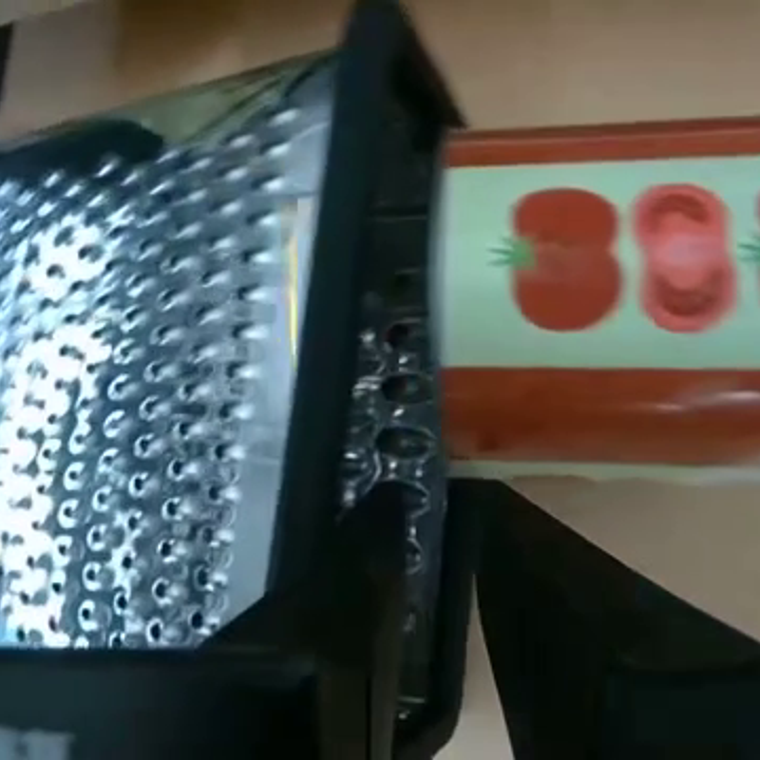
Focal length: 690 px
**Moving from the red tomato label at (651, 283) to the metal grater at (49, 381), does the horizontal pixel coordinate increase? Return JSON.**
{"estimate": "no"}

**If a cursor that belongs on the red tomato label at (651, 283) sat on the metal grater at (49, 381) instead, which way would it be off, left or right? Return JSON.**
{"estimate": "left"}

